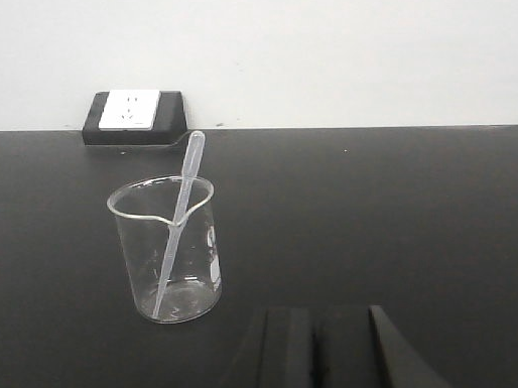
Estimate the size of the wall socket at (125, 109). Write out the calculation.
Physical size ≈ 8.7 cm
Edge pixels: (104, 109), (156, 109)
Apparent size = 156 − 104 = 52 px
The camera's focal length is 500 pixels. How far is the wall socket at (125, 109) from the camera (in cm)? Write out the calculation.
Distance from the camera = focal length × physical size ÷ apparent size = 500 × 8.7 ÷ 52 = 83.7 cm
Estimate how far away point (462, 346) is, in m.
0.363
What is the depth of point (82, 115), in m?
0.891
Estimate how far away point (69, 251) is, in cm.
50.1
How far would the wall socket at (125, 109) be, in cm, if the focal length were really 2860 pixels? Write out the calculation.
Distance from the camera = focal length × physical size ÷ apparent size = 2860 × 8.7 ÷ 52 = 478.5 cm
